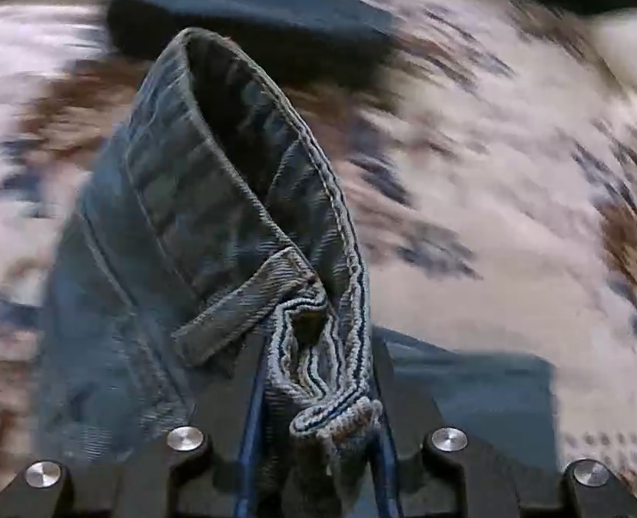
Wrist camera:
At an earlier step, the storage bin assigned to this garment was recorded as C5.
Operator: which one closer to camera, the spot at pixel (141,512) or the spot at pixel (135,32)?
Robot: spot at pixel (141,512)
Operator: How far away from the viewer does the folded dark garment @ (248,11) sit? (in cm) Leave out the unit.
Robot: 38.9
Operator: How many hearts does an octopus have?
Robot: An octopus has three hearts.
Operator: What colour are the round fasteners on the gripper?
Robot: Metallic silver
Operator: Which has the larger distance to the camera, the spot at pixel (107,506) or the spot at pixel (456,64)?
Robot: spot at pixel (456,64)
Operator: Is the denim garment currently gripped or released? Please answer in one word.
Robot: Gripped
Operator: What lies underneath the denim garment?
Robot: A light-coloured fabric with a floral pattern lies underneath the denim garment.
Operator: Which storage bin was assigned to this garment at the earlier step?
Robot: The garment was assigned to storage bin C5.
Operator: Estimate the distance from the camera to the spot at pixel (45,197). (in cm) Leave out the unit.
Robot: 31.9
